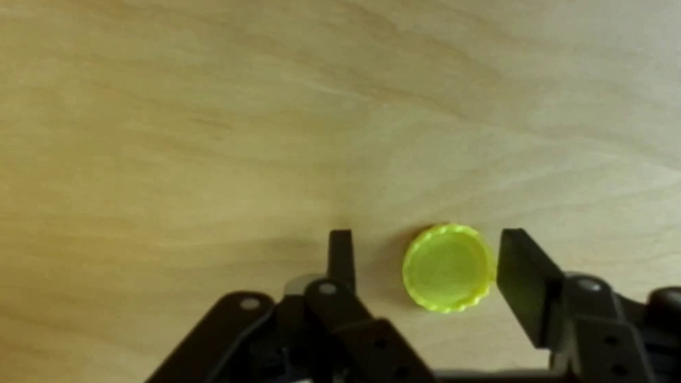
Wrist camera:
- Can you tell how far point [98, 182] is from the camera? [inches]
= 6.4
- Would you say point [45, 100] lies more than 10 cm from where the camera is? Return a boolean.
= true
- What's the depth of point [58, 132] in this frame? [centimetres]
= 15.8
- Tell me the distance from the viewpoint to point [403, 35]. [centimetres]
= 15.2
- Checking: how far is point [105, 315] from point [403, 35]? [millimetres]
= 138
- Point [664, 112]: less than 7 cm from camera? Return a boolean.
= false
